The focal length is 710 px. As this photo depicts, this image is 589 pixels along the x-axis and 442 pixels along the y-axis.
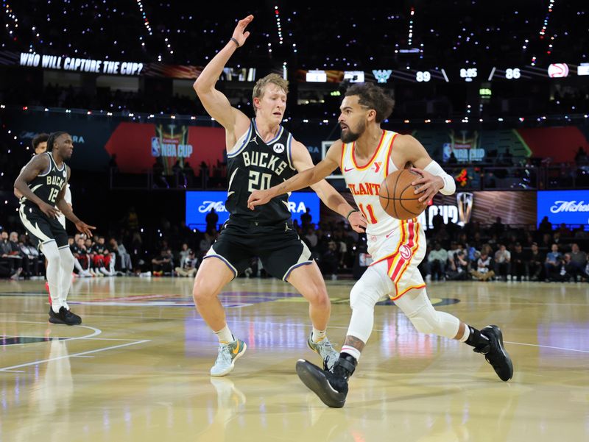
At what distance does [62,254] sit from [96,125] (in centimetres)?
2460

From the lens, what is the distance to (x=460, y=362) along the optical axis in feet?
18.0

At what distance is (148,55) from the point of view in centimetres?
3428

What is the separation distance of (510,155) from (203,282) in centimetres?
3029

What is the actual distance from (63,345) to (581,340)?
486 centimetres

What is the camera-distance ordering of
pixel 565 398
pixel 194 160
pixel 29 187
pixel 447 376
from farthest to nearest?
pixel 194 160 → pixel 29 187 → pixel 447 376 → pixel 565 398

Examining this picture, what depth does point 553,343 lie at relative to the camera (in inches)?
263

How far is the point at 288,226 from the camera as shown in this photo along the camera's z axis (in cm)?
530

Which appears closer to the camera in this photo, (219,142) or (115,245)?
(115,245)

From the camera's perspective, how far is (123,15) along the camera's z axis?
113 ft

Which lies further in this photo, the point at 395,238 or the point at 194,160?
the point at 194,160

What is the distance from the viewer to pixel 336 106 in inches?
1363

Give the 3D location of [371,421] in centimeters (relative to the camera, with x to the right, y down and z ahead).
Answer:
(38, 100, 356)

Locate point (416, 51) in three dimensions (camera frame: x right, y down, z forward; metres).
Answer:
(6.27, -8.75, 36.62)

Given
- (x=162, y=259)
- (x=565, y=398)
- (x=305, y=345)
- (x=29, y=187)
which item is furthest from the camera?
(x=162, y=259)

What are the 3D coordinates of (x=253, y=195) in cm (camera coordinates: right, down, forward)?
(-27, -16, 465)

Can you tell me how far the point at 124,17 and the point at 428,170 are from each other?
1295 inches

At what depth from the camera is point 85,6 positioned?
1310 inches

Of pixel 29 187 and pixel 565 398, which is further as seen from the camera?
pixel 29 187

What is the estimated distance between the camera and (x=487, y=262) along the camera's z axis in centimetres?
2098

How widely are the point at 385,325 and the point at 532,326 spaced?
1.67m

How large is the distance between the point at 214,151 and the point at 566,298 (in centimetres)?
2290

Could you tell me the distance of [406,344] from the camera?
257 inches
